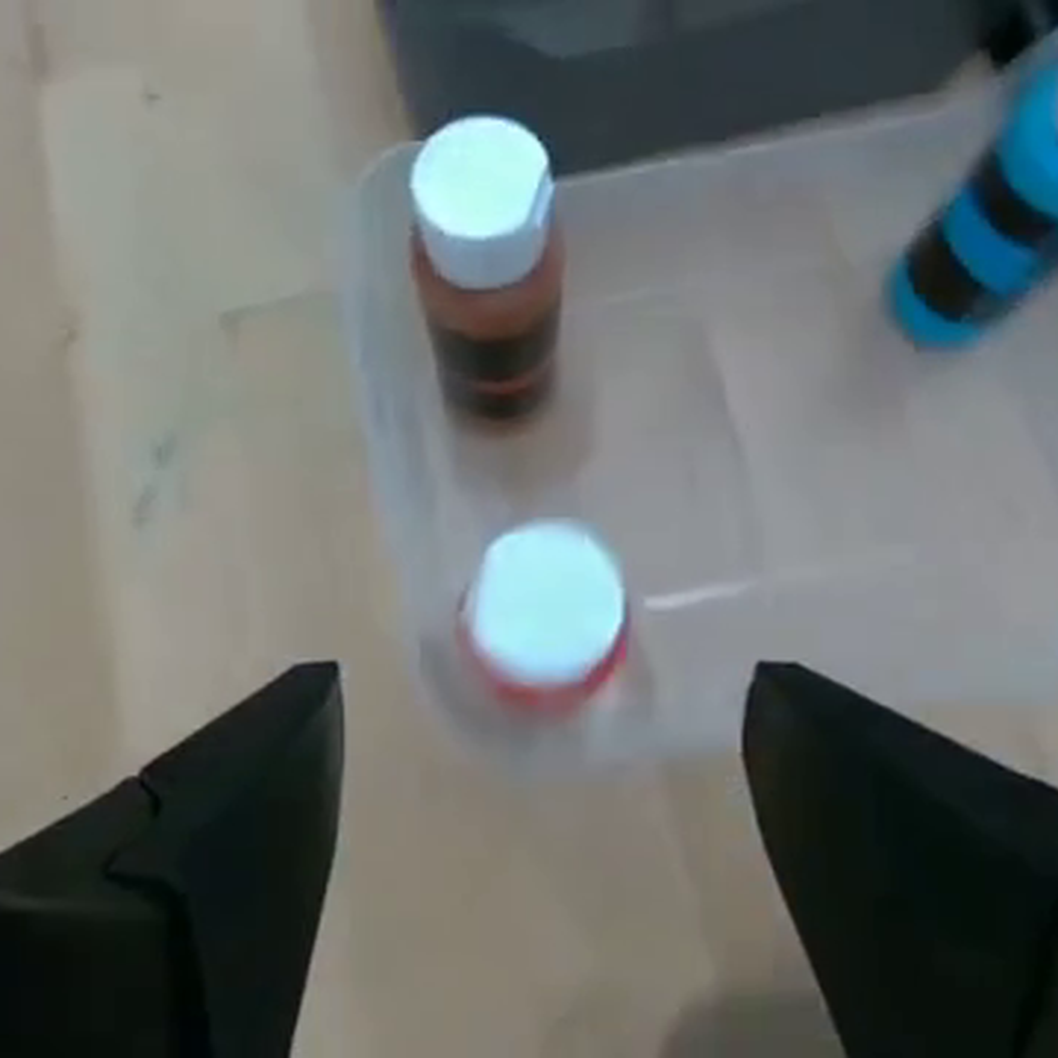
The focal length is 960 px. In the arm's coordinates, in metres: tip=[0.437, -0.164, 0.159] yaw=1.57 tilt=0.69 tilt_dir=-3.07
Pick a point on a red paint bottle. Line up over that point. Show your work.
Red paint bottle: pixel (539, 615)
Where the gripper would land: (529, 786)
Offset right in the image: about 0.000 m
Offset up in the image: about 0.019 m
Image right, in the arm's axes = (cos(yaw), sin(yaw)) = (cos(1.57), sin(1.57)) = (0.001, 1.000)
Image up, in the arm's axes = (-sin(yaw), cos(yaw)) = (-1.000, 0.001)
Move = offset right * image right + offset up * image up = 0.000 * (0.001, 1.000) + 0.019 * (-1.000, 0.001) = (-0.019, 0.000) m
New position = tip + move = (0.437, -0.164) + (-0.019, 0.000) = (0.418, -0.164) m
Distance to move = sqrt((-0.019)^2 + 0.000^2) = 0.019 m
Lined up before moving (within 0.02 m)? 0.019 < 0.02, so yes
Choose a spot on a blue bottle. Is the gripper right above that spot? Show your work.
Blue bottle: pixel (1033, 177)
Where the gripper would land: (529, 786)
Offset right in the image: about 0.107 m
Offset up in the image: about 0.117 m
Image right, in the arm's axes = (cos(yaw), sin(yaw)) = (cos(1.57), sin(1.57)) = (0.001, 1.000)
Image up, in the arm's axes = (-sin(yaw), cos(yaw)) = (-1.000, 0.001)
Move = offset right * image right + offset up * image up = 0.107 * (0.001, 1.000) + 0.117 * (-1.000, 0.001) = (-0.117, 0.107) m
New position = tip + move = (0.437, -0.164) + (-0.117, 0.107) = (0.320, -0.057) m
Distance to move = sqrt((-0.117)^2 + 0.107^2) = 0.159 m
Lined up (within 0.02 m)? 0.159 >= 0.02, so no
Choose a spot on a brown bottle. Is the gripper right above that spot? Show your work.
Brown bottle: pixel (483, 224)
Where the gripper would land: (529, 786)
Offset right in the image: about -0.008 m
Offset up in the image: about 0.088 m
Image right, in the arm's axes = (cos(yaw), sin(yaw)) = (cos(1.57), sin(1.57)) = (0.001, 1.000)
Image up, in the arm's axes = (-sin(yaw), cos(yaw)) = (-1.000, 0.001)
Move = offset right * image right + offset up * image up = -0.008 * (0.001, 1.000) + 0.088 * (-1.000, 0.001) = (-0.088, -0.008) m
New position = tip + move = (0.437, -0.164) + (-0.088, -0.008) = (0.349, -0.172) m
Distance to move = sqrt((-0.088)^2 + (-0.008)^2) = 0.088 m
Lined up (within 0.02 m)? 0.088 >= 0.02, so no
